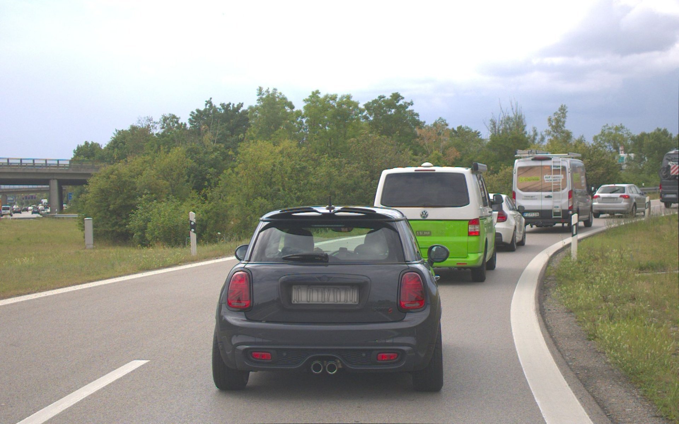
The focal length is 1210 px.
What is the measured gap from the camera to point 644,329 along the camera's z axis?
41.4 ft

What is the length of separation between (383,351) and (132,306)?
823 centimetres

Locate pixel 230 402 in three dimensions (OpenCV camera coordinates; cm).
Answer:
(-78, 142, 885)

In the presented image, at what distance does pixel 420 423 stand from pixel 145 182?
48.0 m

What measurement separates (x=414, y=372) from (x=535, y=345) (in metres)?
3.88

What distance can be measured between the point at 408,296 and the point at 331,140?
63.2 metres

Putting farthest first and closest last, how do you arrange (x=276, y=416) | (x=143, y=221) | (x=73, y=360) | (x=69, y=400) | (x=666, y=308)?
(x=143, y=221), (x=666, y=308), (x=73, y=360), (x=69, y=400), (x=276, y=416)

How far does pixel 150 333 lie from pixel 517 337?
398 cm

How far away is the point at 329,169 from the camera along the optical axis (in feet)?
200

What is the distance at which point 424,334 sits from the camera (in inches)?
339

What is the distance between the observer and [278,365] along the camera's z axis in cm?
864

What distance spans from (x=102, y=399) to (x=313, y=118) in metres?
59.2

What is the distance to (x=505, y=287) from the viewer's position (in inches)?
766

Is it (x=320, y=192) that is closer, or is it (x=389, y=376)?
(x=389, y=376)

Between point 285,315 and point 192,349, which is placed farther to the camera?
point 192,349

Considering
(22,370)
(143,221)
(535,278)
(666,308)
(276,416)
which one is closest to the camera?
(276,416)

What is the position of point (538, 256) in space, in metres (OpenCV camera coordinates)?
(4.51, 1.10, 27.20)

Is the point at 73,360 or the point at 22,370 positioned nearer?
the point at 22,370

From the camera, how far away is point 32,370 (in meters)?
10.4

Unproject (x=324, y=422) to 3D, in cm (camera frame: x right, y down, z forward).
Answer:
(-9, 144, 817)

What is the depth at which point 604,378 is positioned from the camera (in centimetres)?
1046

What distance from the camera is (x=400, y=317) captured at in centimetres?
839

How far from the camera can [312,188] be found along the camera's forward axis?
52.9 metres
